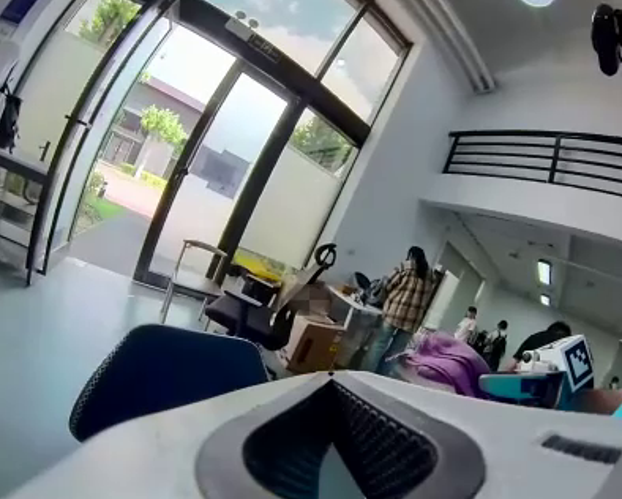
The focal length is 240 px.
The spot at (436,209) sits 3.5 metres from the camera.
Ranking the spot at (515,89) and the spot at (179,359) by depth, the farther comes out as the spot at (515,89).
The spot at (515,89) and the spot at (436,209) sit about 2.4 metres from each other.
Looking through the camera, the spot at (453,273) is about 4.8 metres away.
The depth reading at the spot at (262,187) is 2.5 metres.
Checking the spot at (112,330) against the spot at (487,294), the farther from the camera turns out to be the spot at (487,294).
